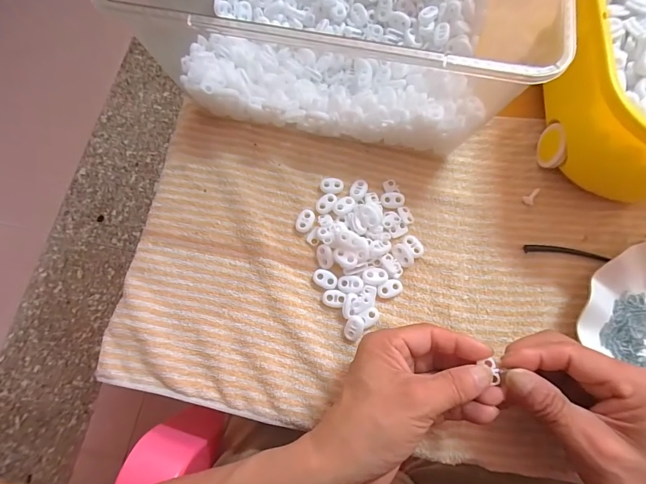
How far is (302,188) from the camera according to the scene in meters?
0.335

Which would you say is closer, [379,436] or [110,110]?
[379,436]

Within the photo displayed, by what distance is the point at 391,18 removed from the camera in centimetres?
35.0

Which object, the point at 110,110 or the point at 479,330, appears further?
the point at 110,110

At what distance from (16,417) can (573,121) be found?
1089 millimetres

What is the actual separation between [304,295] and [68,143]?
1415 millimetres

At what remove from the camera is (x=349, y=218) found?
31.9 centimetres

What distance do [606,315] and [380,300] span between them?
7.36 inches

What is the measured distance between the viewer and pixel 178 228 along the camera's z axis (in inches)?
12.91

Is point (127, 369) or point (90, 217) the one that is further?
point (90, 217)

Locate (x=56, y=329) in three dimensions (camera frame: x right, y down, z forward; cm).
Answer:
(-62.5, 20.6, 81.4)

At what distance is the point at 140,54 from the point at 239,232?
0.979 meters

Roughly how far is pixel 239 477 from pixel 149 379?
123 mm

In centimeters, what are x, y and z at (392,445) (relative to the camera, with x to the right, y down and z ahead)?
(4.1, 12.0, 20.4)

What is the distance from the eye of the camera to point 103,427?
29.05 inches

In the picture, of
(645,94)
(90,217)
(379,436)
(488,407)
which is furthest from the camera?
(90,217)

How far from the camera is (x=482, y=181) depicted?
0.338m

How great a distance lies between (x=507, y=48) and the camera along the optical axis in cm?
32.6

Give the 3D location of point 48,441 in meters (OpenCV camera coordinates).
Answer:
(-0.581, 0.423, 0.737)

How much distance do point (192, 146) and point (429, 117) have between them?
22.6 centimetres

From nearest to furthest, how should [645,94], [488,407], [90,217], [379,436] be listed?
[379,436] → [488,407] → [645,94] → [90,217]

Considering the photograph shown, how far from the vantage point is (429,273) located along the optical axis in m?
0.315

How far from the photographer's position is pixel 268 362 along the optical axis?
0.957 feet
